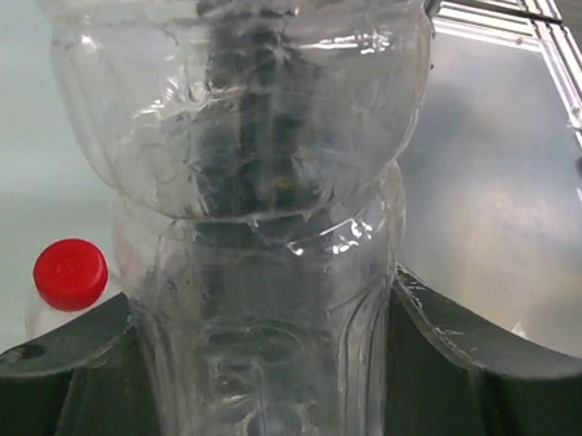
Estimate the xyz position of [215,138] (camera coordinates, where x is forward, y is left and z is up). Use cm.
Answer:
(8.7, 1.3, 1.4)

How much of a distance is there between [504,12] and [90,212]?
762 millimetres

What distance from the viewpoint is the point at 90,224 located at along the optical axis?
1.601ft

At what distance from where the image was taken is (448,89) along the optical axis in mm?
718

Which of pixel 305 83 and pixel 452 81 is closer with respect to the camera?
pixel 305 83

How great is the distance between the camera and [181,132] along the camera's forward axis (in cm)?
8.6

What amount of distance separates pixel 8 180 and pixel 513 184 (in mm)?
585

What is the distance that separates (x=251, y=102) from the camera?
0.09 meters

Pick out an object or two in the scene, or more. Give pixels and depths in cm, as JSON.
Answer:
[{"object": "red cap", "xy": [70, 275], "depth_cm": 23.3}]

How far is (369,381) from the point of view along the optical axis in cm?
11.1

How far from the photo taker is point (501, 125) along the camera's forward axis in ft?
2.32

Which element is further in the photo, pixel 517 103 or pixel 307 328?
pixel 517 103

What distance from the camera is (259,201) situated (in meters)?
0.09

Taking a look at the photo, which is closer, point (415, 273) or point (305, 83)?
point (305, 83)

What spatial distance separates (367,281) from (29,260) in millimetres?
433

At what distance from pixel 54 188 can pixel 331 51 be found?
47.5cm

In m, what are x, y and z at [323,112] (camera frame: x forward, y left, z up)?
(0.090, -0.006, 0.019)

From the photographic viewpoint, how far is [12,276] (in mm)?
447
